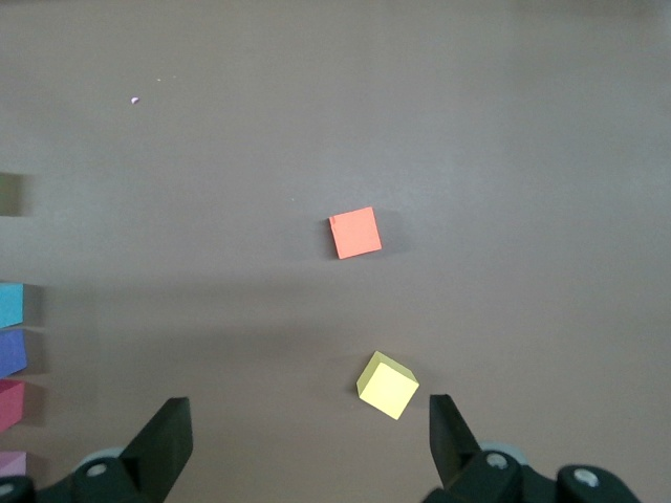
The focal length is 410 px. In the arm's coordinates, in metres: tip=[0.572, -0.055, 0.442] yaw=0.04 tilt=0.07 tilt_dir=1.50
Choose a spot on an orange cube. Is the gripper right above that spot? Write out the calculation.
Orange cube: pixel (354, 227)
Going straight down, the gripper lands at: (325, 279)
Gap right in the image ≈ 0.040 m
Gap up in the image ≈ 0.075 m
Image right, in the arm's axes = (cos(yaw), sin(yaw)) = (cos(0.04), sin(0.04)) = (0.999, 0.040)
Image up, in the arm's axes = (-sin(yaw), cos(yaw)) = (-0.040, 0.999)
Move = gap right · image right + gap up · image up = 0.040 · (0.999, 0.040) + 0.075 · (-0.040, 0.999) = (0.037, 0.077) m
New position = tip + move = (0.572, -0.055) + (0.037, 0.077) = (0.609, 0.022) m
Length of the move = √(0.037² + 0.077²) = 0.085 m
Lined up (within 0.02 m)? 0.085 ≥ 0.02, so no
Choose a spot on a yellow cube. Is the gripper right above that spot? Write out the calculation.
Yellow cube: pixel (388, 385)
Going straight down, the gripper lands at: (325, 279)
Gap right in the image ≈ 0.085 m
Gap up in the image ≈ -0.143 m
Image right, in the arm's axes = (cos(yaw), sin(yaw)) = (cos(0.04), sin(0.04)) = (0.999, 0.040)
Image up, in the arm's axes = (-sin(yaw), cos(yaw)) = (-0.040, 0.999)
Move = gap right · image right + gap up · image up = 0.085 · (0.999, 0.040) + (-0.143) · (-0.040, 0.999) = (0.091, -0.139) m
New position = tip + move = (0.572, -0.055) + (0.091, -0.139) = (0.663, -0.194) m
Length of the move = √(0.091² + (-0.139)²) = 0.166 m
Lined up (within 0.02 m)? 0.166 ≥ 0.02, so no
